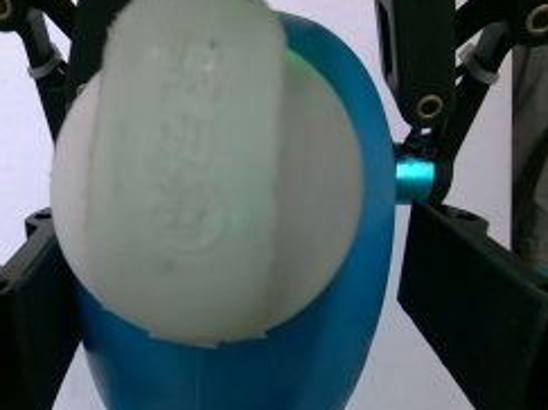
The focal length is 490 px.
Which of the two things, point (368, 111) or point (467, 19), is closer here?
point (368, 111)

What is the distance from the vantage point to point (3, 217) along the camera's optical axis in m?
0.351

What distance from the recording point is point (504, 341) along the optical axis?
0.268ft

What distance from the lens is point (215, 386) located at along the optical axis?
3.73 inches

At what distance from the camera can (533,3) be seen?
11.1cm

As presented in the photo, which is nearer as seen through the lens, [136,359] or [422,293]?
[136,359]

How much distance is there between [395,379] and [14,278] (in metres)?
0.324

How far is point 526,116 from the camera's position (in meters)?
0.417

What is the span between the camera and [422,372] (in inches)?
13.82

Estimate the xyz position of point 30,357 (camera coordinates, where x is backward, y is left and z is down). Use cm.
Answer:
(-7.2, 3.8, 2.4)

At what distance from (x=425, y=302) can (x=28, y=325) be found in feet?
0.257

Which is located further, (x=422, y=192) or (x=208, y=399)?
(x=422, y=192)

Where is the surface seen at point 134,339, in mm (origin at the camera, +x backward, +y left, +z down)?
(-91, 27, 26)

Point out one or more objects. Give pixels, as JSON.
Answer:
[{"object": "cap", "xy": [206, 172]}]

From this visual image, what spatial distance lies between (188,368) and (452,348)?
50 millimetres

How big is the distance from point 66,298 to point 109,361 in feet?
0.046

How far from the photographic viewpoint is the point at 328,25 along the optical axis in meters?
0.379

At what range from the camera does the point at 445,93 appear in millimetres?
117
